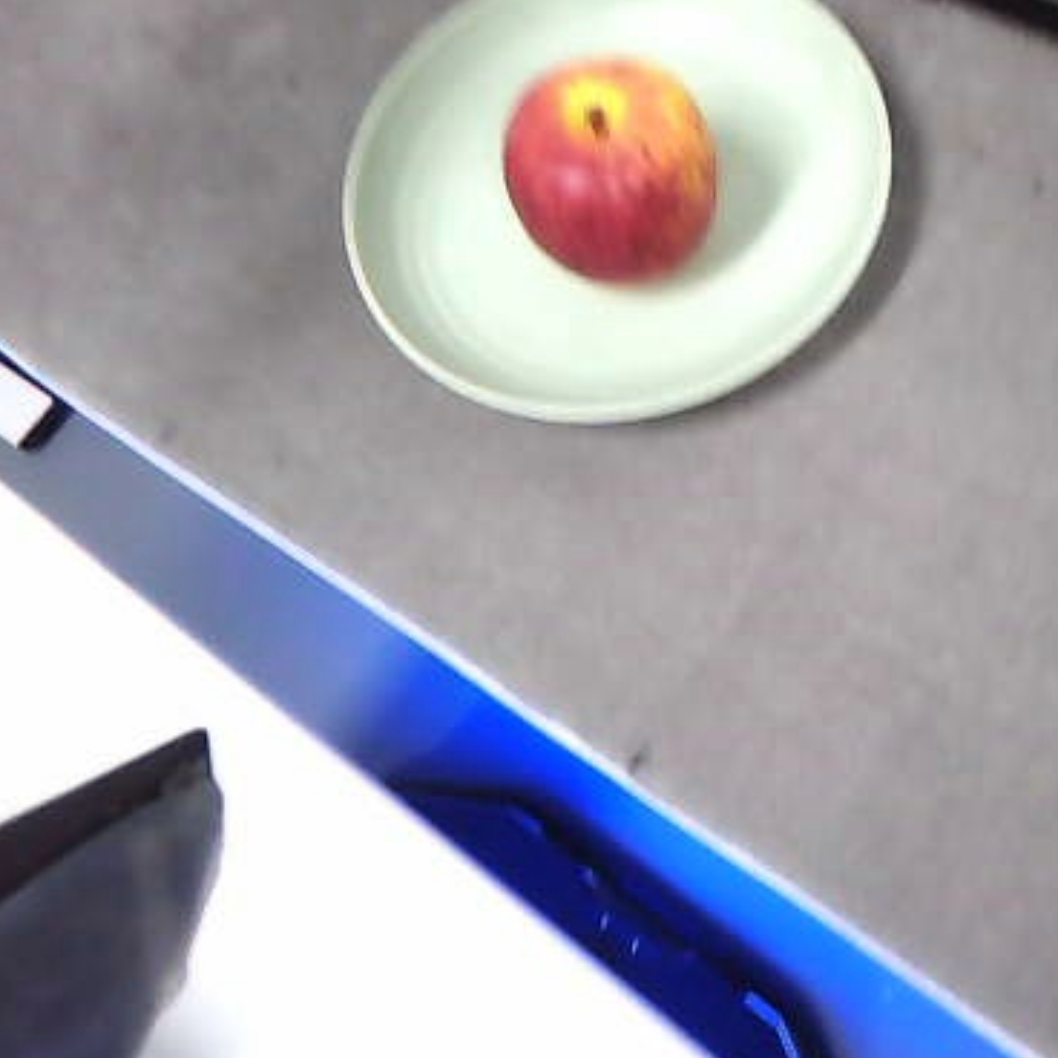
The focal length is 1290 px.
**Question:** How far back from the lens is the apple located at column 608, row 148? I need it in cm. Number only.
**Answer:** 41.3

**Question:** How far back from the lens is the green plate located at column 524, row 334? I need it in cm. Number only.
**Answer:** 46.8

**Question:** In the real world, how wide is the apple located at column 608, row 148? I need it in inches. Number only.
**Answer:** 2.7

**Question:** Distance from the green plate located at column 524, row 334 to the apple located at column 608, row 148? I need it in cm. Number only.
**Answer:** 8.3

